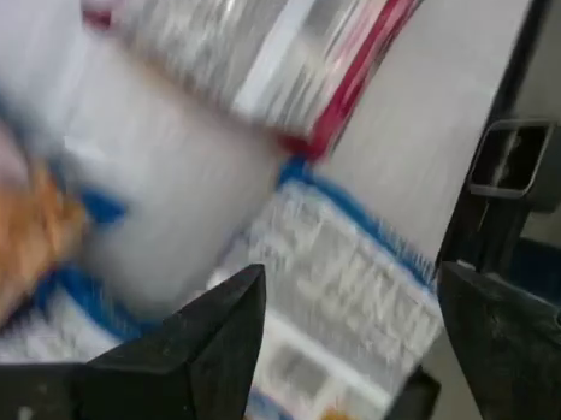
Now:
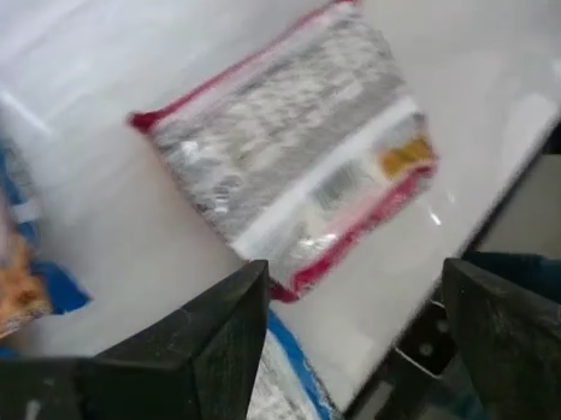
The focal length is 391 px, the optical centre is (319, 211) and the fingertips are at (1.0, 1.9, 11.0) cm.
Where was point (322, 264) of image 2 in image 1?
[341, 107]
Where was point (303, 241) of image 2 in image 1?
[310, 88]
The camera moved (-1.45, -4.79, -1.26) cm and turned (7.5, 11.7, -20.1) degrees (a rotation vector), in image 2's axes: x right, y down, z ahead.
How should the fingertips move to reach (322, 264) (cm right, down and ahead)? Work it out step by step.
In image 1: (341, 107)
Lens distortion: small
Without the rotation = (341, 107) rotated by (-7.5, -11.7, 20.1) degrees = (288, 159)
Shift in y = 159 − 264 = -105 px
Pixels from centre = 159 − 211 = -52 px
Depth = (focal length × move down − pixels from centre × move ahead) / shift = (391 × (-4.79) − (-52) × (-1.26)) / (-105) = (-1872.89 − 65.52) / (-105) = -1938.41 / (-105) = 18.5 cm
Right of the camera = (x − centre x) × depth / focal length = (322 − 319) × 18.5 / 391 = 0.1 cm
Down from the camera = (y − centre y) × depth / focal length = (264 − 211) × 18.5 / 391 = 2.5 cm
Offset = (right, down, depth) − fingertips = (0.1, 2.5, 18.5) − (1.0, 1.9, 11.0) = (-0.9, 0.6, 7.5) cm
Would closing now pinch that exact spot? no
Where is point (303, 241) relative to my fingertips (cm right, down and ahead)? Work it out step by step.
In image 1: (310, 88)
Lens distortion: small
Without the rotation = (310, 88) rotated by (-7.5, -11.7, 20.1) degrees = (266, 131)
Shift in y = 131 − 241 = -110 px
Pixels from centre = 131 − 211 = -80 px
Depth = (focal length × move down − pixels from centre × move ahead) / shift = (391 × (-4.79) − (-80) × (-1.26)) / (-110) = (-1872.89 − 100.8) / (-110) = -1973.69 / (-110) = 17.9 cm
Right of the camera = (x − centre x) × depth / focal length = (303 − 319) × 17.9 / 391 = -0.7 cm
Down from the camera = (y − centre y) × depth / focal length = (241 − 211) × 17.9 / 391 = 1.4 cm
Offset = (right, down, depth) − fingertips = (-0.7, 1.4, 17.9) − (1.0, 1.9, 11.0) = (-1.7, -0.5, 6.9) cm
Would closing now pinch that exact spot? no
